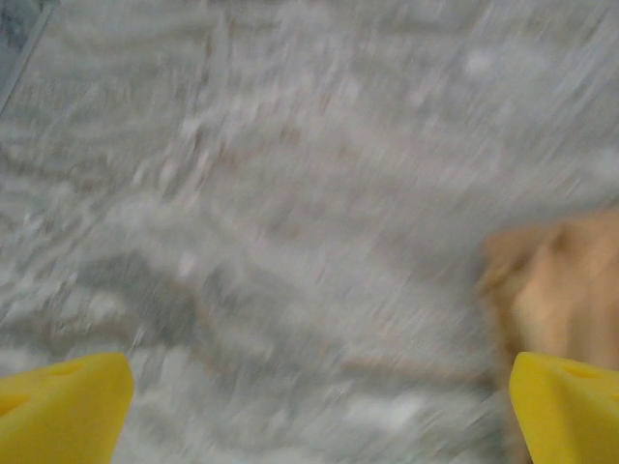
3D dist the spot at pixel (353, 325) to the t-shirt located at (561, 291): 10cm
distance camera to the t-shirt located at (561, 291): 18cm
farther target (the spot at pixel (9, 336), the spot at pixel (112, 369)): the spot at pixel (9, 336)
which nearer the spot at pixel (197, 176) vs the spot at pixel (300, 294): the spot at pixel (300, 294)
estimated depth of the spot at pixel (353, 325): 20cm
